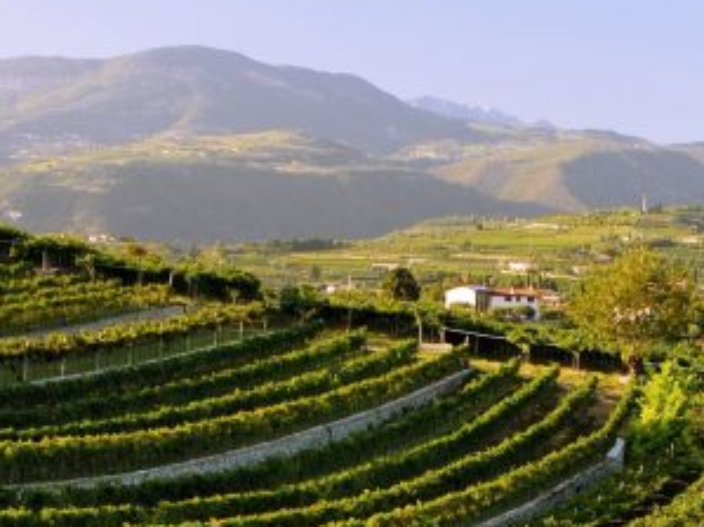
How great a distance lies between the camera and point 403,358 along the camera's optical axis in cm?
5330

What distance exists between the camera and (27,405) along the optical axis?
39.6 m

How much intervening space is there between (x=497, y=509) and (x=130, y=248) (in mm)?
43180

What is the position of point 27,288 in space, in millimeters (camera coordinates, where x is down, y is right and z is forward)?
(1149, -13371, 52088)

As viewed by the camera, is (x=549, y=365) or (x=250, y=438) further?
(x=549, y=365)

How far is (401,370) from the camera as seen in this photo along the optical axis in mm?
50933

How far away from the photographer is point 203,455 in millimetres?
37690

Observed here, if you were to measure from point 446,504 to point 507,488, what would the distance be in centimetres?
379

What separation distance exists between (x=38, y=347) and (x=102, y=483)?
11.0 m

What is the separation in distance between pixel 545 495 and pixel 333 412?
8.37 m

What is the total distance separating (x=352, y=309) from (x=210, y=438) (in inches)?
963

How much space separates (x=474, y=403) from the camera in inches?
1990

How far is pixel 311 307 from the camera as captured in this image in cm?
6025

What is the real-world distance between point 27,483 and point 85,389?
8350 millimetres

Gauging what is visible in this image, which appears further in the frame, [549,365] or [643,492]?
[549,365]

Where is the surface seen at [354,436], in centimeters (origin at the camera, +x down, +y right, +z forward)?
(623, 11, 4245)

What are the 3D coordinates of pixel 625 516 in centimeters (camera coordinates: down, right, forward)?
(873, 936, 3932)

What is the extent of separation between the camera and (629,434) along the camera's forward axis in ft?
162

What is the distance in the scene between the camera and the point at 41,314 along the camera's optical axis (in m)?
48.5

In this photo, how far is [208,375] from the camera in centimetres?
4574
